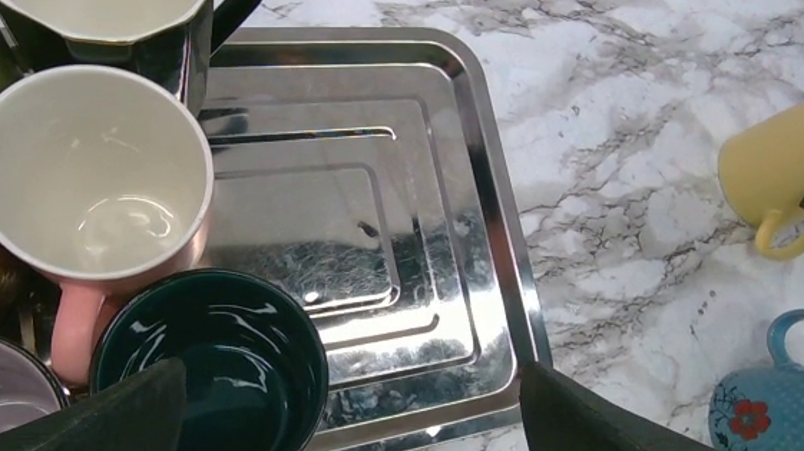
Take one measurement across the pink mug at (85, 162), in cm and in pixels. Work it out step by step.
True size ≈ 8.4 cm
Opposite edges: (41, 72), (145, 285)
Size in pixels = sqrt((145 - 41)^2 + (285 - 72)^2) = 237 px
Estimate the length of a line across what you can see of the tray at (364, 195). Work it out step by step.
True size ≈ 26.2 cm
Opposite edges: (309, 28), (410, 449)
Size in pixels = sqrt((410 - 309)^2 + (449 - 28)^2) = 433 px
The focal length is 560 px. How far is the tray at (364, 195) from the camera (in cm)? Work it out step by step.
Distance = focal length * true size / size in pixels = 560 * 26.2 / 433 = 33.9 cm
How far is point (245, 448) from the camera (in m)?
0.292
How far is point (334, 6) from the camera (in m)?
0.362
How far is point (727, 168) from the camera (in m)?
0.423
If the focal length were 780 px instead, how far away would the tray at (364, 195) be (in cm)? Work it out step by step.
Distance = focal length * true size / size in pixels = 780 * 26.2 / 433 = 47.2 cm
